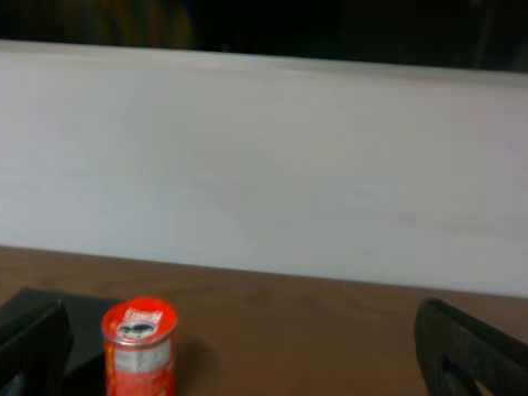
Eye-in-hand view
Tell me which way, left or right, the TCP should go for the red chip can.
left

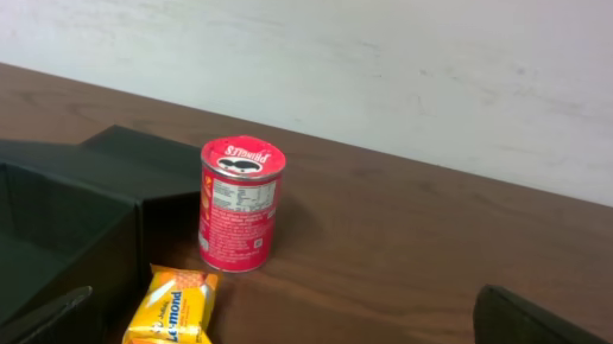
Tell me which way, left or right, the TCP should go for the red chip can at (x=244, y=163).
left

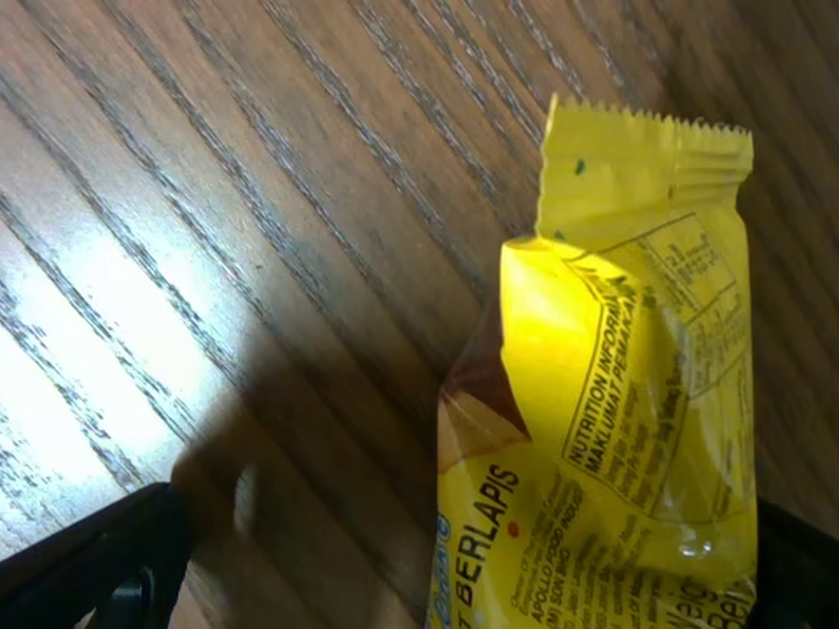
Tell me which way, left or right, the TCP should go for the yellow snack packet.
right

